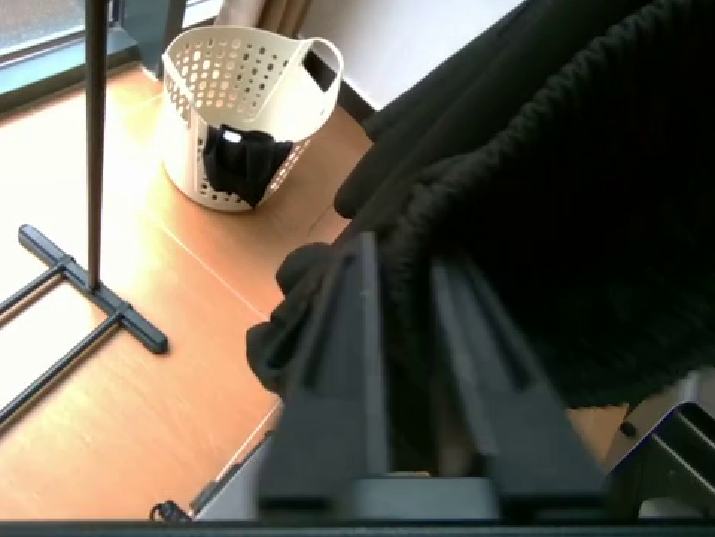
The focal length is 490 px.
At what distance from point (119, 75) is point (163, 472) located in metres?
1.12

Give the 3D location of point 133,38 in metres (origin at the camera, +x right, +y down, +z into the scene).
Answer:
(-0.652, -0.670, 1.402)

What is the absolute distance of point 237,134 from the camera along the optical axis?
40.77 inches

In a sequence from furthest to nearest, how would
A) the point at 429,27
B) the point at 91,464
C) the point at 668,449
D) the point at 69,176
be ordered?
the point at 429,27
the point at 69,176
the point at 91,464
the point at 668,449

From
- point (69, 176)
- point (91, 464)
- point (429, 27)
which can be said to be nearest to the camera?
point (91, 464)

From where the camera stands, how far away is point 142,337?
3.490ft

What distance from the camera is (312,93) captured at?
1.31 meters

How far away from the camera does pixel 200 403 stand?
1.07 metres

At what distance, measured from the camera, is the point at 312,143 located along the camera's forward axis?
1.64m

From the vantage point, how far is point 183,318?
3.783ft

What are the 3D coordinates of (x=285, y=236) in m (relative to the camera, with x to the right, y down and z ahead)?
(-0.210, -0.093, 1.405)

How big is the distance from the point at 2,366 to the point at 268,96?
931 mm

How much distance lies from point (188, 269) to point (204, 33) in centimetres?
58.8

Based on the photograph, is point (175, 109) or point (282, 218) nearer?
point (175, 109)

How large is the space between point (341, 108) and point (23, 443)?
1.41m

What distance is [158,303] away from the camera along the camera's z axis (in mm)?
1145

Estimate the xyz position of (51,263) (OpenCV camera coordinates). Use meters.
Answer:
(-0.678, -0.012, 1.068)

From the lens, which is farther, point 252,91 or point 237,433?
point 252,91

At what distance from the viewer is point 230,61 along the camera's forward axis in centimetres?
130.4

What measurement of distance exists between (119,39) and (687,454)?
1587mm

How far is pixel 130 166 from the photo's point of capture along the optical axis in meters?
1.29

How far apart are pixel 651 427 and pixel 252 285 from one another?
1035 mm

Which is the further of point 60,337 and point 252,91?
point 252,91
